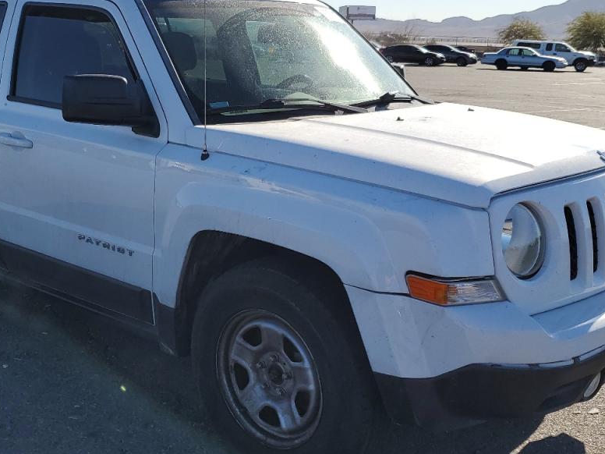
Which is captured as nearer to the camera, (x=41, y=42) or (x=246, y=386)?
(x=246, y=386)

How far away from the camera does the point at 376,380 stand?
2998mm

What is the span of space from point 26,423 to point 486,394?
219cm

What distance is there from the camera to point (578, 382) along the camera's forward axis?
304 centimetres

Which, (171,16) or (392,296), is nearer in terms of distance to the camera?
(392,296)

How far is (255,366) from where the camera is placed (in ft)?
11.3

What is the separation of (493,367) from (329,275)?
70cm

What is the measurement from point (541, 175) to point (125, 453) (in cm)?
209

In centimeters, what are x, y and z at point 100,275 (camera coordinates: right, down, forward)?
(-97, 23, 398)

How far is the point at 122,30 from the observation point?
3.89 meters

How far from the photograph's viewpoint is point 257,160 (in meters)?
3.34

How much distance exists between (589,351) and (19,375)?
287 centimetres

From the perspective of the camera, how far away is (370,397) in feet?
10.2

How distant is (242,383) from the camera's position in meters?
3.52

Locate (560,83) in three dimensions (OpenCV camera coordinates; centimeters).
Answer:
(1066, -595, 3560)

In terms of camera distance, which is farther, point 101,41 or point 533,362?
point 101,41

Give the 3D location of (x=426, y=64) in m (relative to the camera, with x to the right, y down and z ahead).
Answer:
(8.05, -10.58, 55.14)

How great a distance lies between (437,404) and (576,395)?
54 centimetres

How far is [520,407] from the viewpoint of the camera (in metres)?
2.92

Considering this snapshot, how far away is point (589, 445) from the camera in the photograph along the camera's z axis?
153 inches

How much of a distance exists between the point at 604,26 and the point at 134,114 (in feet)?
261

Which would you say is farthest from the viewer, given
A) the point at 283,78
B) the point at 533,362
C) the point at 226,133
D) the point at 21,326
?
the point at 21,326

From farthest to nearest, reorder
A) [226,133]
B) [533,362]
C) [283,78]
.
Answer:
[283,78], [226,133], [533,362]
